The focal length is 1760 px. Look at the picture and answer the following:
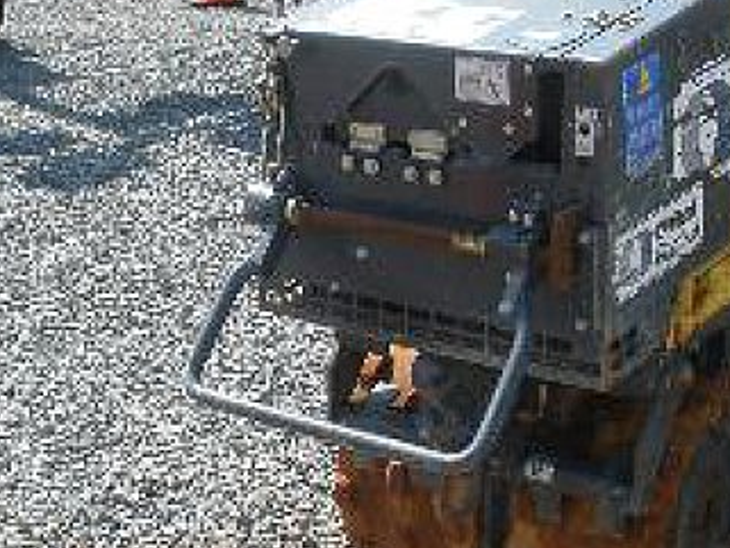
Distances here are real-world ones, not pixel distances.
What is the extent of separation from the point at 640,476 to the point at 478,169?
2.96 ft

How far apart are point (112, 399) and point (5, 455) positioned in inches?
23.9

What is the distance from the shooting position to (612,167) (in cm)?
409

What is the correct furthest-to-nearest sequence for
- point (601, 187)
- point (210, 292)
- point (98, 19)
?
point (98, 19), point (210, 292), point (601, 187)

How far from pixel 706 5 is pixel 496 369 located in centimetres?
104

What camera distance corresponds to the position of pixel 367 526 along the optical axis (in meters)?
5.11

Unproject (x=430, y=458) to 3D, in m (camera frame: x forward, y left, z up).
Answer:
(4.10, -0.15, -0.43)

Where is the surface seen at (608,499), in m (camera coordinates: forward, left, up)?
(4.49, -0.62, -0.57)

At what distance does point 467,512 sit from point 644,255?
3.16 feet

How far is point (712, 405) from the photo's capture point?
4789 mm

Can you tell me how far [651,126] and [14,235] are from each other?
512 cm

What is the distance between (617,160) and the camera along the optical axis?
162 inches

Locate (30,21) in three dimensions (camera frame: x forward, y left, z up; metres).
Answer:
(15.19, 2.90, 2.19)

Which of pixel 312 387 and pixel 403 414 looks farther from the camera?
pixel 312 387

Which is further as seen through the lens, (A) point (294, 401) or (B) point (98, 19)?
(B) point (98, 19)

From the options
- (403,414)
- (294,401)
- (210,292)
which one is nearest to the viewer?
(403,414)

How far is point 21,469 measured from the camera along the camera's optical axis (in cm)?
603

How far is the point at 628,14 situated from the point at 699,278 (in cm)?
73

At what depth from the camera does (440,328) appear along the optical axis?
444cm

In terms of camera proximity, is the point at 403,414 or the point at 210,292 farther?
the point at 210,292

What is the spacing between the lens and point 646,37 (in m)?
4.18

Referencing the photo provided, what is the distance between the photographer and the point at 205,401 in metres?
4.51

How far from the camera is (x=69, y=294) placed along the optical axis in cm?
782
